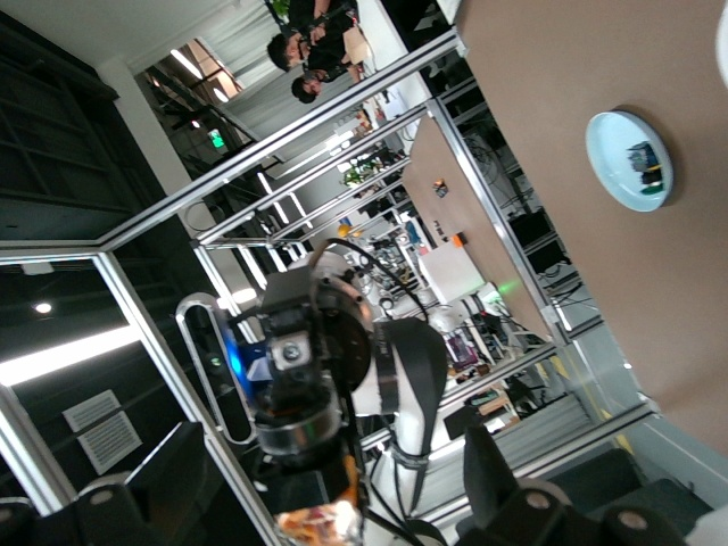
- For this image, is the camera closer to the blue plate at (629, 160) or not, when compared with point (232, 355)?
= no
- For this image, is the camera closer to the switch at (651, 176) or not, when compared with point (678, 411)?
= yes
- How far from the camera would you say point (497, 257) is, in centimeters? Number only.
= 209.8
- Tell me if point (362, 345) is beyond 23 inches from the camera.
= no
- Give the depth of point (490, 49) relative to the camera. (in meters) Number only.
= 1.025
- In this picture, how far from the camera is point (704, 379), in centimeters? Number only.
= 87.5
